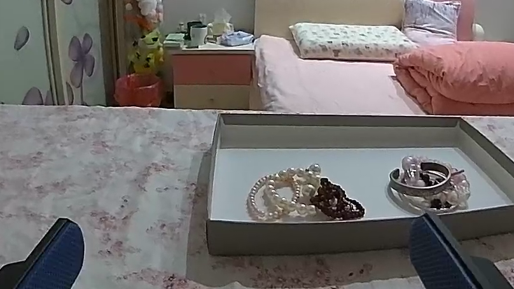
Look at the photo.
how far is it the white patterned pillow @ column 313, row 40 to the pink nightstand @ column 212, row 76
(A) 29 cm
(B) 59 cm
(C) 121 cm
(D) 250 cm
(B)
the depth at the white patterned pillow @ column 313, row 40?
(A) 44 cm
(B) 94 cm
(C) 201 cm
(C)
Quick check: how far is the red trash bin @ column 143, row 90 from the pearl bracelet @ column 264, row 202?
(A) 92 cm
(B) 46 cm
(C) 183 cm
(C)
